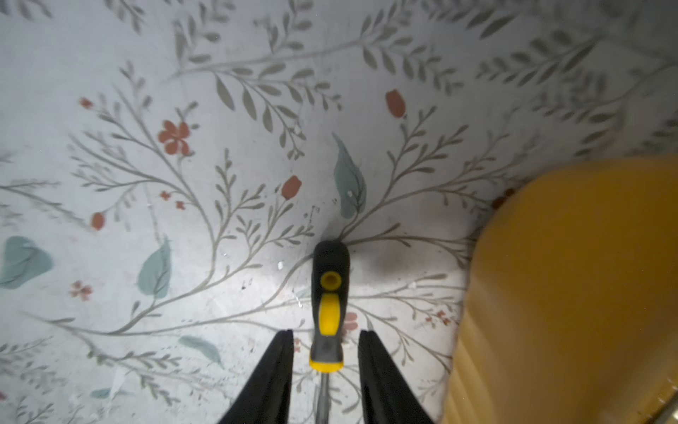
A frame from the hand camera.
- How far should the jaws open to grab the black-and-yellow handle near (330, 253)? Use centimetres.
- Best guess: 1.4 centimetres.
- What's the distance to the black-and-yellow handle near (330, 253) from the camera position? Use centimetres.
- Maybe 9.4 centimetres.
